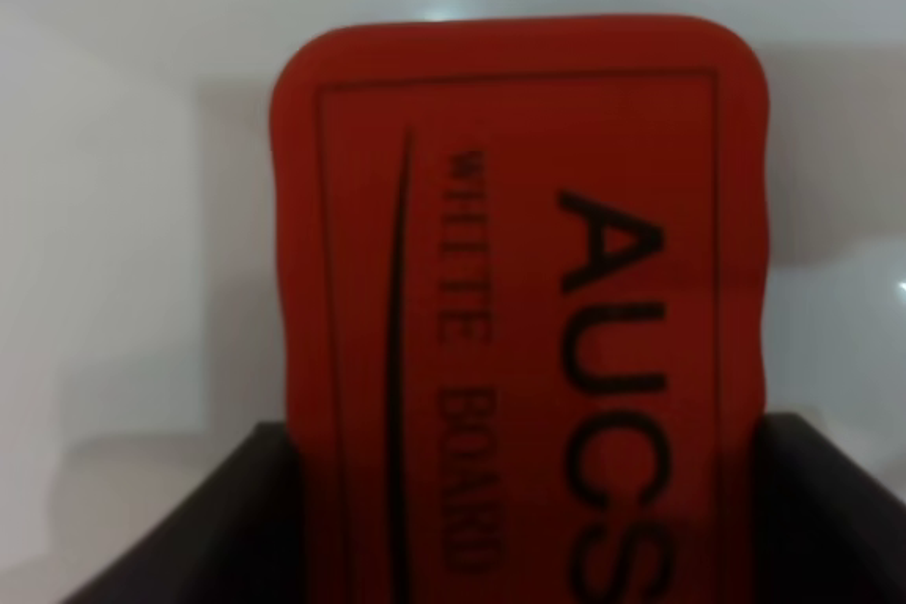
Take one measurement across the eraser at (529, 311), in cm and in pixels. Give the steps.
Actual size ≈ 5.4 cm
Endpoints: (284, 314), (760, 309)
Apparent size = √((760 - 284)² + (314 - 309)²) = 476 px
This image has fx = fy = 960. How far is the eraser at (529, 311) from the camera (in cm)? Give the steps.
Distance from the camera = focal length · actual size / apparent size = 960 · 5.4 / 476 = 10.9 cm
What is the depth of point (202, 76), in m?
0.116
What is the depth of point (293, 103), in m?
0.105
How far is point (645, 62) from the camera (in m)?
0.107
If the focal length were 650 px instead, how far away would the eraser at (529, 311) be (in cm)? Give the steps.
Distance from the camera = focal length · actual size / apparent size = 650 · 5.4 / 476 = 7.4 cm
